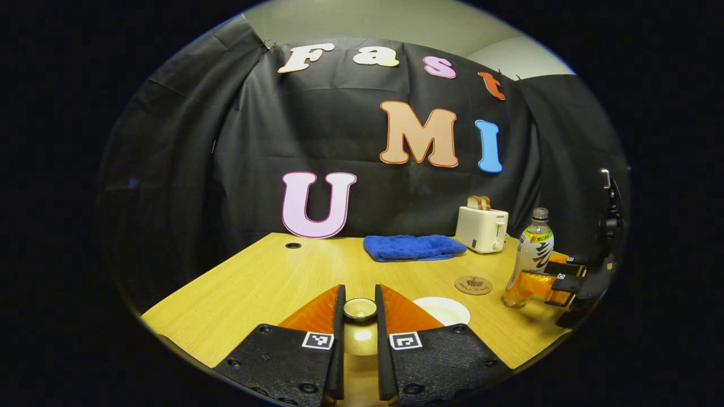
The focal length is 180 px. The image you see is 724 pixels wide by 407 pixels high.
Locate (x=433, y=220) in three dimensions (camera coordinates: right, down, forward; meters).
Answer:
(0.335, 0.071, 0.789)

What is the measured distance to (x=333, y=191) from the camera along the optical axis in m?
0.78

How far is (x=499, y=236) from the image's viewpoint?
1.699 feet

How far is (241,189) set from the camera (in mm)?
689

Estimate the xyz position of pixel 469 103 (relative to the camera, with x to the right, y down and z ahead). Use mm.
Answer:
(585, -633, 688)

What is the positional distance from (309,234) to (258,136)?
58.9 centimetres

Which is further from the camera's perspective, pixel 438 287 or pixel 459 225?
pixel 459 225

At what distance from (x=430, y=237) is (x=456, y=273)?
0.24 metres

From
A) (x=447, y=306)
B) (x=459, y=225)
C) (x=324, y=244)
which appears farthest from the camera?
(x=459, y=225)

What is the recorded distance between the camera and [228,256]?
660mm

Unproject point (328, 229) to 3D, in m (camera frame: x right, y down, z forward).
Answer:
(-0.134, 0.104, 0.739)

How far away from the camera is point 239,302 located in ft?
0.71

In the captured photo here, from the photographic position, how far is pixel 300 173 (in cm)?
77.7

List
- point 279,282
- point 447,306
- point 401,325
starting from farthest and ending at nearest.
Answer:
point 279,282 > point 447,306 > point 401,325

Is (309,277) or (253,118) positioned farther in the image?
(253,118)

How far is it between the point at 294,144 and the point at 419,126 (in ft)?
1.87

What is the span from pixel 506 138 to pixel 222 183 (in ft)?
4.92

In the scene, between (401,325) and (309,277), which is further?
(309,277)

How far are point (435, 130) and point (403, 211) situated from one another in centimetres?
44.9

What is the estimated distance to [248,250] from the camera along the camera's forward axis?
0.49m

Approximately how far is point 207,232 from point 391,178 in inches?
34.35

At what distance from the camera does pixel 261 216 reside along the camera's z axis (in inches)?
29.39

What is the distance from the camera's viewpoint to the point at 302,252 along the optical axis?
0.54 meters
